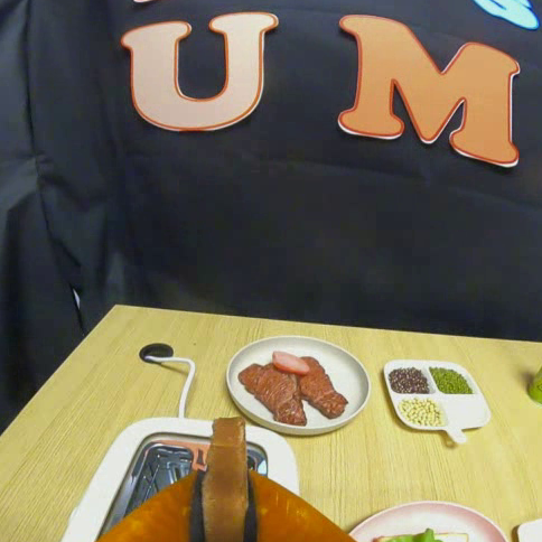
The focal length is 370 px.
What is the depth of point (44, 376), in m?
0.85
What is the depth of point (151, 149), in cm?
65.7
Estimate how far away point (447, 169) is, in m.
0.52
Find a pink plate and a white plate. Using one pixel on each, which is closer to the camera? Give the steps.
Pink plate: pixel (407, 519), depth ≈ 29.0 cm
White plate: pixel (342, 364), depth ≈ 52.4 cm
Depths: 29.0 < 52.4
Answer: pink plate
